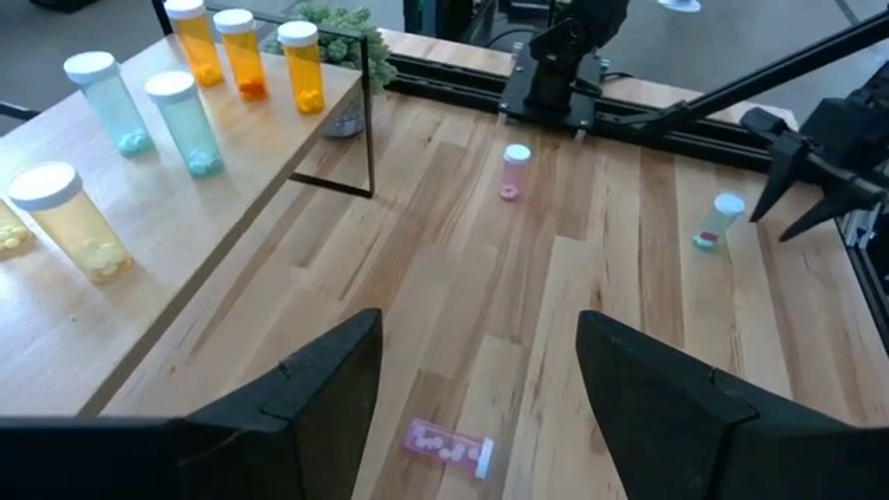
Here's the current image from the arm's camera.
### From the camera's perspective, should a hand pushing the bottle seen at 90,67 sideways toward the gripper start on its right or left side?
left

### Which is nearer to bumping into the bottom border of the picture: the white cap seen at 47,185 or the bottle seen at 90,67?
the white cap

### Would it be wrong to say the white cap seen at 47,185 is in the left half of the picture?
no

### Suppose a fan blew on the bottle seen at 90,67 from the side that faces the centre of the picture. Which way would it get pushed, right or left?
left

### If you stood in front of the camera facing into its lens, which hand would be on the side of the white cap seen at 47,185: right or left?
right

